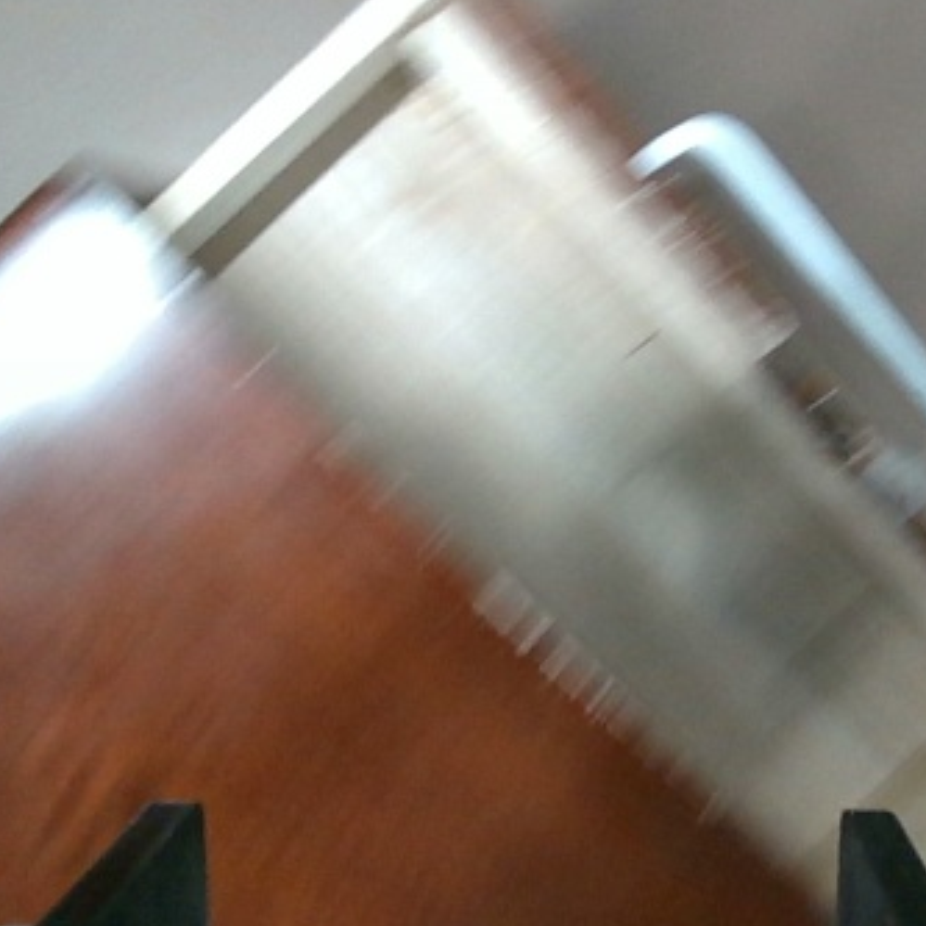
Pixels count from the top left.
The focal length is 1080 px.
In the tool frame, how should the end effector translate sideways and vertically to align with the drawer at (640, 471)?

The gripper should go 2.6 centimeters right and 3.0 centimeters up.

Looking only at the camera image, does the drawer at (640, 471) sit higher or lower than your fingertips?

The drawer at (640, 471) is higher in the camera image.

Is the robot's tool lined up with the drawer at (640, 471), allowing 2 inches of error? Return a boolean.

True

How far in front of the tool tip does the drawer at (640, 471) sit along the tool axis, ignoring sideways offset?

Roughly 20.0 centimeters ahead of the tips.

